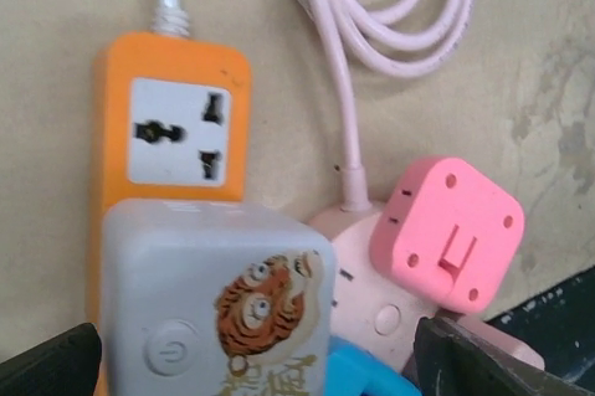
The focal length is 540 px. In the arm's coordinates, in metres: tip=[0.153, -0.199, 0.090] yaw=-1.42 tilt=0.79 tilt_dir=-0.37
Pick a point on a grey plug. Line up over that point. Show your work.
Grey plug: pixel (213, 320)
Spot straight below the gripper: (265, 325)
Error right in the image: about -0.019 m
Error up in the image: about 0.008 m
Image right, in the arm's axes = (cos(yaw), sin(yaw)) = (cos(-1.42), sin(-1.42)) = (0.150, -0.989)
Image up, in the arm's axes = (-sin(yaw), cos(yaw)) = (0.989, 0.150)
Move = error right * image right + error up * image up = -0.019 * (0.150, -0.989) + 0.008 * (0.989, 0.150) = (0.005, 0.020) m
Goal = tip + move = (0.153, -0.199) + (0.005, 0.020) = (0.158, -0.179) m
Length of the move = sqrt(0.005^2 + 0.020^2) = 0.021 m
Lined up before moving (within 0.02 m)? 0.021 >= 0.02, so no
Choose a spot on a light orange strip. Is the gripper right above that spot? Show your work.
Light orange strip: pixel (175, 140)
Spot straight below the gripper: (265, 325)
Error right in the image: about -0.011 m
Error up in the image: about 0.050 m
Image right, in the arm's axes = (cos(yaw), sin(yaw)) = (cos(-1.42), sin(-1.42)) = (0.150, -0.989)
Image up, in the arm's axes = (-sin(yaw), cos(yaw)) = (0.989, 0.150)
Move = error right * image right + error up * image up = -0.011 * (0.150, -0.989) + 0.050 * (0.989, 0.150) = (0.048, 0.018) m
Goal = tip + move = (0.153, -0.199) + (0.048, 0.018) = (0.201, -0.181) m
Length of the move = sqrt(0.048^2 + 0.018^2) = 0.051 m
Lined up (within 0.02 m)? 0.051 >= 0.02, so no
